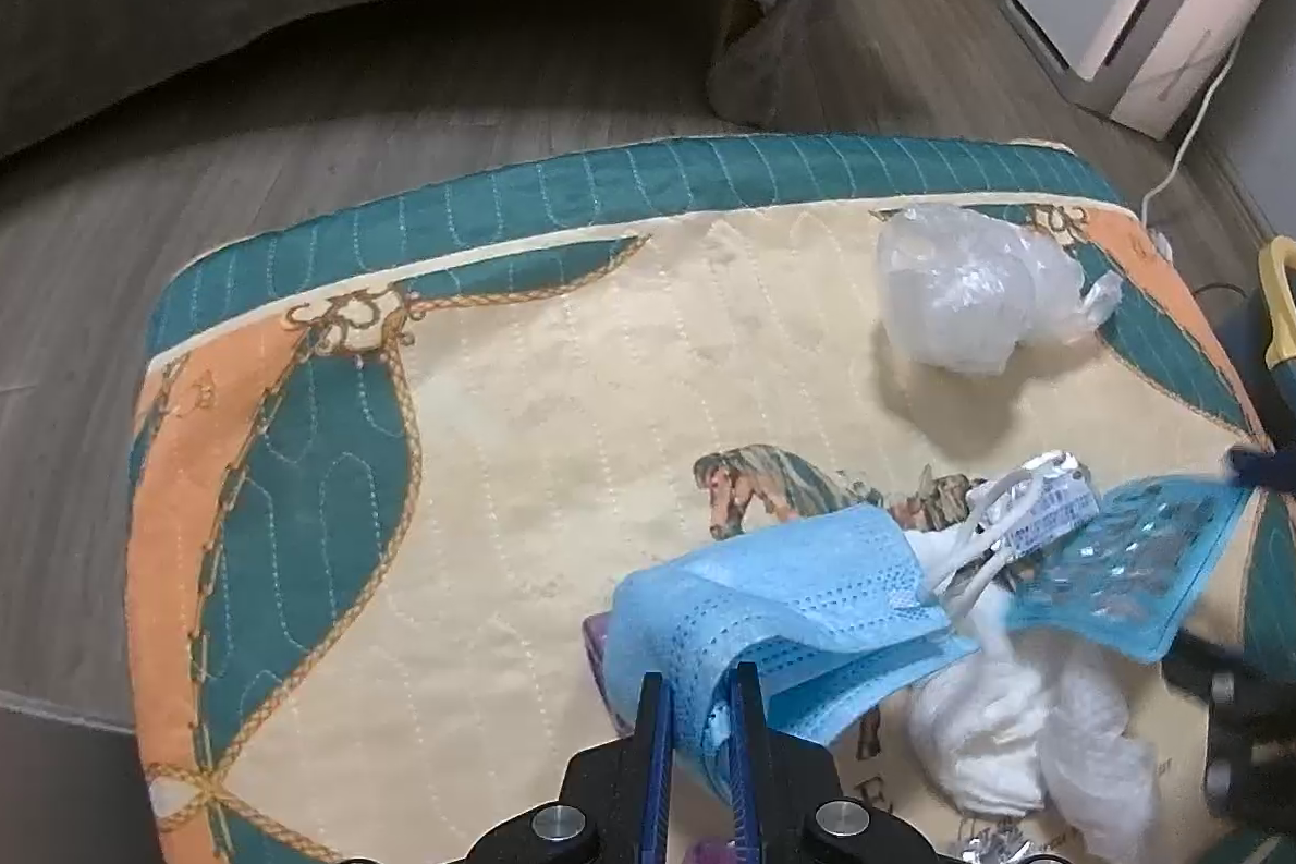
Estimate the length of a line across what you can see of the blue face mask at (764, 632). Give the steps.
Physical size ≈ 4.6 cm
Opposite edges: (710, 545), (832, 739)
Apparent size = √((832 − 710)² + (739 − 545)²) = 229 px
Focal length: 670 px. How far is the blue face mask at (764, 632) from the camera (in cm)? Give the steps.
Distance from the camera = focal length × physical size / apparent size = 670 × 4.6 / 229 = 13.5 cm
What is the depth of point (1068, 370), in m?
0.256
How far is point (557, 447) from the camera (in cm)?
21.3
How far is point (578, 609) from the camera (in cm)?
19.6
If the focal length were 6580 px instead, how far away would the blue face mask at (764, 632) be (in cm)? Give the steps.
Distance from the camera = focal length × physical size / apparent size = 6580 × 4.6 / 229 = 132.2 cm
